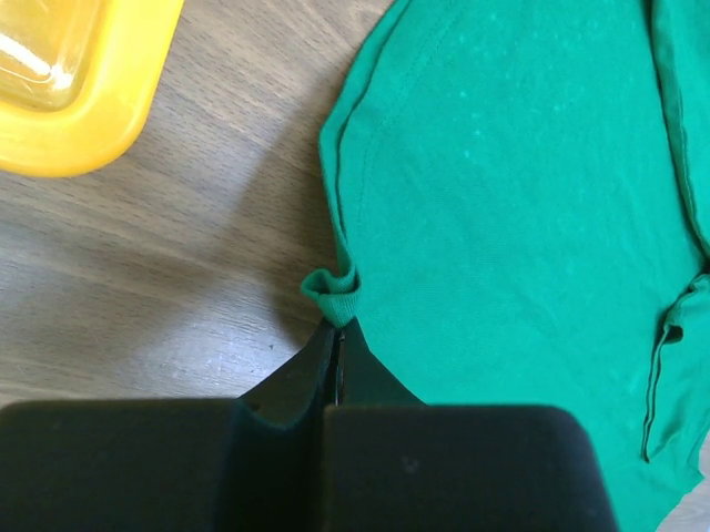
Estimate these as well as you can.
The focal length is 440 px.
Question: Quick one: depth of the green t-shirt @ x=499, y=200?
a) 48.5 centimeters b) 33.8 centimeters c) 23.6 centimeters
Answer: c

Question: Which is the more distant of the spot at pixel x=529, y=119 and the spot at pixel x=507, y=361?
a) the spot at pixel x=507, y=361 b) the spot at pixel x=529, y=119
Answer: a

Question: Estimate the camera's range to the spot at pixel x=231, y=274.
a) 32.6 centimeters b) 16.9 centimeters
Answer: b

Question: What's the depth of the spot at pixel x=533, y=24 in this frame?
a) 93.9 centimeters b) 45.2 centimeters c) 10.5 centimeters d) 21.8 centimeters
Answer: d

